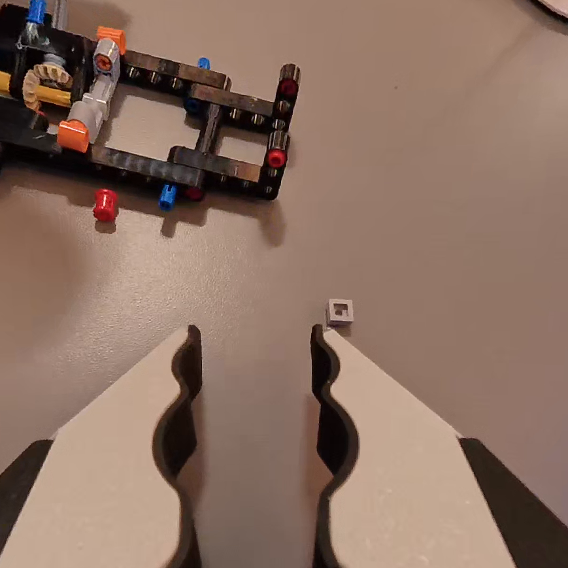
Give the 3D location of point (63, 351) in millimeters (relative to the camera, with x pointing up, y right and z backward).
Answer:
(-22, -68, -156)

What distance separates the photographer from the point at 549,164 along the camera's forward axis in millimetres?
239

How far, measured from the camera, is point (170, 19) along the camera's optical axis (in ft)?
0.77

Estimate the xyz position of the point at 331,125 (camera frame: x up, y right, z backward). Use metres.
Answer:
(0.058, 0.017, -0.225)

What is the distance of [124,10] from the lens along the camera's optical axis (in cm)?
23.3

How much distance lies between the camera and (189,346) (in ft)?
0.39

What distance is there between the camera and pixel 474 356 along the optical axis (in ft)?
0.61

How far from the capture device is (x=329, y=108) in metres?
0.23

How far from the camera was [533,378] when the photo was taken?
7.28 inches

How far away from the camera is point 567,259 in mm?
215

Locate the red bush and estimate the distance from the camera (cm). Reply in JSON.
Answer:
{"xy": [104, 204], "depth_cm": 17.6}
